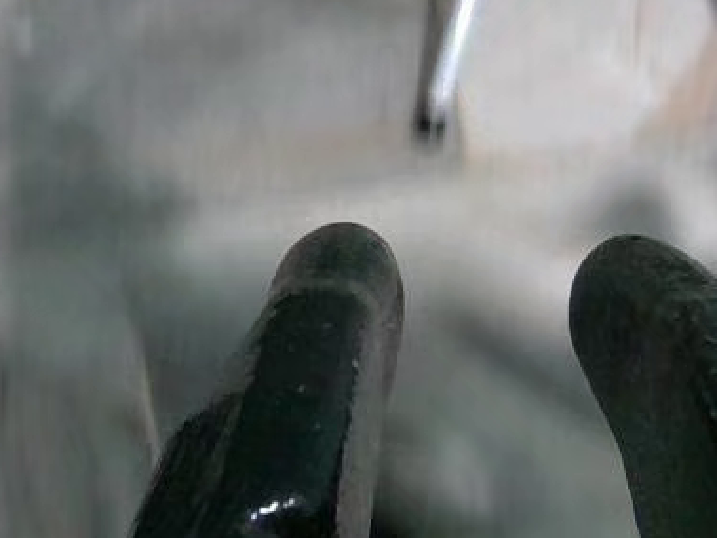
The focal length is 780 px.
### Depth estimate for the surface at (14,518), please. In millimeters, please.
666 millimeters

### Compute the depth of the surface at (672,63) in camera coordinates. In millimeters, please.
755 millimeters

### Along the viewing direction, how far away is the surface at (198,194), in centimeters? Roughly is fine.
74 centimeters

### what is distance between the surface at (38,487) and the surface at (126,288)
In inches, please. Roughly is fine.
7 inches

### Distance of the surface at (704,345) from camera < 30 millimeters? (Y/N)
N

